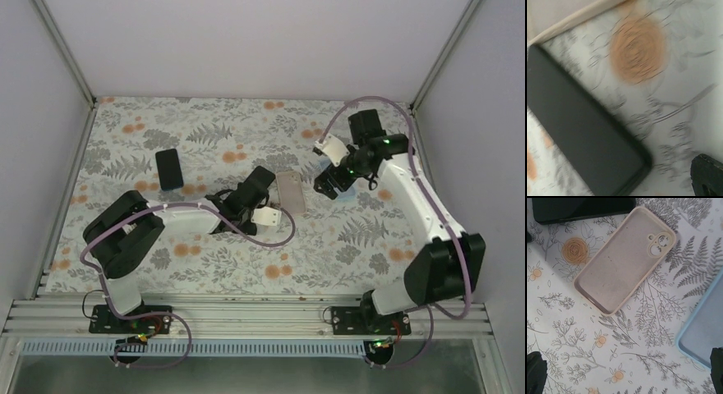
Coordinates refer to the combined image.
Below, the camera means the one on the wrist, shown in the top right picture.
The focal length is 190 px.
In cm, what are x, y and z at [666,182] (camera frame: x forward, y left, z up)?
(11.4, -2.4, -5.1)

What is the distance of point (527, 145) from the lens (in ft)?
0.724

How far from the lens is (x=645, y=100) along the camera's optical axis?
111 millimetres

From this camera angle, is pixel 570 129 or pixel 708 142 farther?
pixel 570 129

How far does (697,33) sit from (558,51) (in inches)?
4.21

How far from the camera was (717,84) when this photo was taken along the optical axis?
0.292ft

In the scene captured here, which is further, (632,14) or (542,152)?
(542,152)

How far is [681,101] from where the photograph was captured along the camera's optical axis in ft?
0.326

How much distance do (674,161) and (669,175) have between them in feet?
0.034

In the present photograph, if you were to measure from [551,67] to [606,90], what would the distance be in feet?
0.191

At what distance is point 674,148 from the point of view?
4.20 inches

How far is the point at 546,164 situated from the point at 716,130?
17.8cm

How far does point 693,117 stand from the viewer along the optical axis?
98 mm

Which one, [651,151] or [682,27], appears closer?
[682,27]

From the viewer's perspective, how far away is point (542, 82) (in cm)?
16.4

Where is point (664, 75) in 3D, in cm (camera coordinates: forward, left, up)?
(10.2, -2.0, 1.2)

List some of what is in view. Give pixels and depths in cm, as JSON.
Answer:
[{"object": "bare black phone", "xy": [585, 132], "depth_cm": 13.9}]

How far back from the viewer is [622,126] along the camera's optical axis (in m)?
0.125
